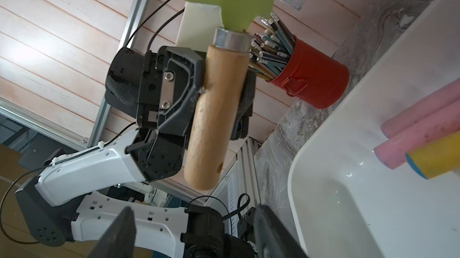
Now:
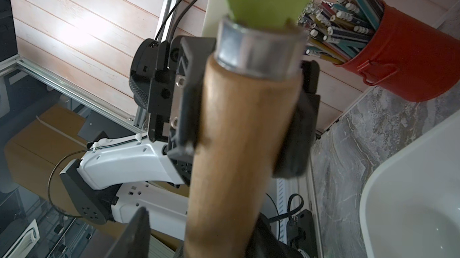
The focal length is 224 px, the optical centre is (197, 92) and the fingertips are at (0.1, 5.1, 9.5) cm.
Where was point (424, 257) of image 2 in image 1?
[328, 213]
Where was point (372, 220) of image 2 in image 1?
[296, 191]
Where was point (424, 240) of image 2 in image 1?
[328, 201]
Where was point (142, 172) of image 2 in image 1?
[105, 176]
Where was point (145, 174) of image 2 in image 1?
[108, 179]
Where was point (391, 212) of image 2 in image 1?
[309, 186]
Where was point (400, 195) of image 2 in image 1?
[313, 171]
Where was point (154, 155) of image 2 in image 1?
[117, 157]
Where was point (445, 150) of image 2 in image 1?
[336, 131]
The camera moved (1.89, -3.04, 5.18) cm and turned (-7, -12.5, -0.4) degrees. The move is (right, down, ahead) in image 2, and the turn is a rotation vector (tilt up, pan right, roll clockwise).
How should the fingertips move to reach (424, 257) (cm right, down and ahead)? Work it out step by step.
Match in image 1: (328, 213)
Lens distortion: small
Without the rotation = (328, 213) rotated by (7, 12.5, 0.4) degrees = (392, 197)
Shift in y = 197 − 257 = -60 px
Pixels from centre = 197 − 92 = 105 px
Depth = (focal length × move down − pixels from centre × move ahead) / shift = (224 × (-3.04) − 105 × 5.18) / (-60) = (-680.96 − 543.9) / (-60) = -1224.86 / (-60) = 20.4 cm
Right of the camera ≈ 20.8 cm
Down from the camera ≈ 14.2 cm
From the fingertips = (right, down, depth) − fingertips = (20.8, 14.2, 20.4) − (0.1, 5.1, 9.5) = (20.7, 9.1, 10.9) cm
Between the fingers? no
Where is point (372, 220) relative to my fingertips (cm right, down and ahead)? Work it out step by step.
Match in image 1: (296, 191)
Lens distortion: small
Without the rotation = (296, 191) rotated by (7, 12.5, 0.4) degrees = (354, 171)
Shift in y = 171 − 220 = -49 px
Pixels from centre = 171 − 92 = 79 px
Depth = (focal length × move down − pixels from centre × move ahead) / shift = (224 × (-3.04) − 79 × 5.18) / (-49) = (-680.96 − 409.22) / (-49) = -1090.18 / (-49) = 22.2 cm
Right of the camera ≈ 17.5 cm
Down from the camera ≈ 12.0 cm
From the fingertips = (right, down, depth) − fingertips = (17.5, 12.0, 22.2) − (0.1, 5.1, 9.5) = (17.4, 6.9, 12.7) cm
Between the fingers? no
